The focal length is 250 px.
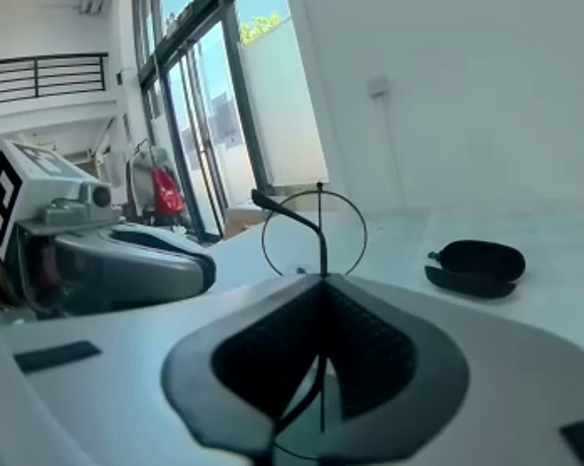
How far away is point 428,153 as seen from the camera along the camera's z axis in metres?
0.896

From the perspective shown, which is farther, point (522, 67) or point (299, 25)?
point (299, 25)

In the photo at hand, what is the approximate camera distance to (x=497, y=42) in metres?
0.519

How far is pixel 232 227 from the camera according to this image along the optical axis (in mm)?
1895

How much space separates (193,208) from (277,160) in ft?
5.878

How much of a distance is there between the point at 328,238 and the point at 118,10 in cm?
509.0

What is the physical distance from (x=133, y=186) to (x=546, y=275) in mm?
3649

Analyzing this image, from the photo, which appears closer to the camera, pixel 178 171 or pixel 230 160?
pixel 230 160

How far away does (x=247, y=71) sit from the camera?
1.812 meters

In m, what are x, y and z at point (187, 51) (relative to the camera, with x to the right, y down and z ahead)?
(-1.245, -1.892, 2.237)

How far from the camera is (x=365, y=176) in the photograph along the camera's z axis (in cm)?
115.5

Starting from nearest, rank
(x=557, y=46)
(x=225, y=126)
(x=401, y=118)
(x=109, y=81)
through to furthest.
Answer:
(x=557, y=46) → (x=401, y=118) → (x=225, y=126) → (x=109, y=81)

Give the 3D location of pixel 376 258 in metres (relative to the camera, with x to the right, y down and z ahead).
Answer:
(0.202, 0.069, 0.608)

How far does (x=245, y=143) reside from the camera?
2065 mm

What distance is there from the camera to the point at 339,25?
34.25 inches

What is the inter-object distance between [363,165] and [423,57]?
0.558 m

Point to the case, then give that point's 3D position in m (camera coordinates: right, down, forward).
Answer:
(475,269), at (0.344, 0.090, 0.425)

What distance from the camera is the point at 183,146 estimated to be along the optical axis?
117.94 inches
